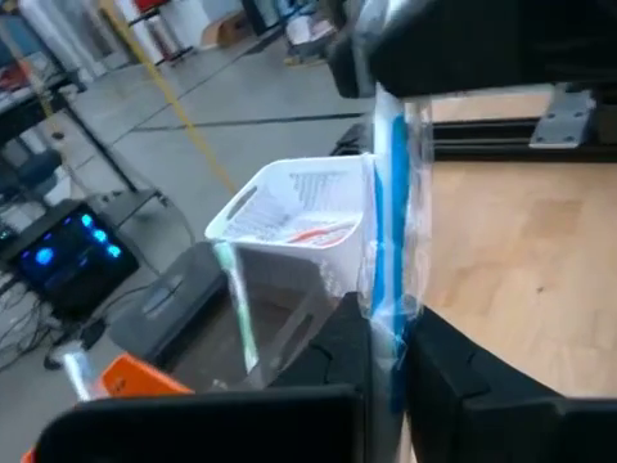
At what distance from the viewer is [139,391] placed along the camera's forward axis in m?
0.410

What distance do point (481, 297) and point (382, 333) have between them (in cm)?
31.3

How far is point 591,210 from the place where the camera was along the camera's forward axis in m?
0.386

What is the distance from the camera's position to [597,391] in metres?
0.266

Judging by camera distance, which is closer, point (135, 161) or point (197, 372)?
point (197, 372)

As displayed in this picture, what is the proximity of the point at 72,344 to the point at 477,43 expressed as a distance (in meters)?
2.506

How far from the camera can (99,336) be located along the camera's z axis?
7.056 ft

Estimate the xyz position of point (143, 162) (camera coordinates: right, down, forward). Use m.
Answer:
(-1.561, -0.653, 4.096)

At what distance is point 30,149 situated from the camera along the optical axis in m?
2.748

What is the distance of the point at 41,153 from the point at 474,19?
10.650 ft

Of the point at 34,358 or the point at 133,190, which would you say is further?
the point at 133,190

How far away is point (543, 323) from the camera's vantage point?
0.320 meters

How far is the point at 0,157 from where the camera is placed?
8.476 ft

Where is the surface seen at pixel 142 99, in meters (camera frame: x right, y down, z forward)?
(-2.172, -1.730, 5.655)

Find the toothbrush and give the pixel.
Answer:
(387,220)

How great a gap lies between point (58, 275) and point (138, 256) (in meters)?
0.466

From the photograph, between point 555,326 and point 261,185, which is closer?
point 555,326

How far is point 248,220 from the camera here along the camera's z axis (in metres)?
0.519
